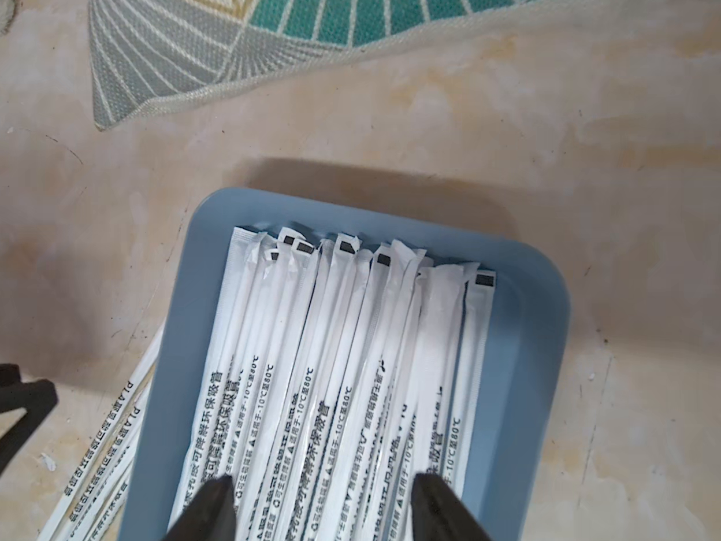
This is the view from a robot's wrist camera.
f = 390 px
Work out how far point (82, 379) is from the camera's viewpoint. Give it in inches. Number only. 9.8
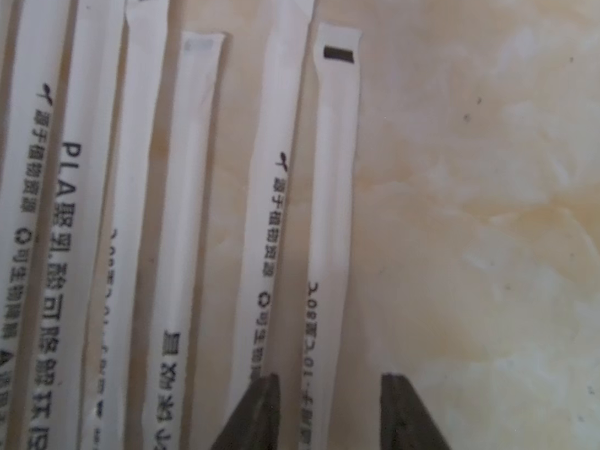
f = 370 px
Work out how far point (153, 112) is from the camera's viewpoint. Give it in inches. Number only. 4.4
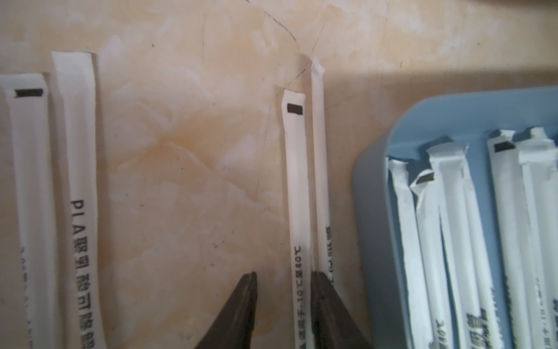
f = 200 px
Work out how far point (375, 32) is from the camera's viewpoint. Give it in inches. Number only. 4.7
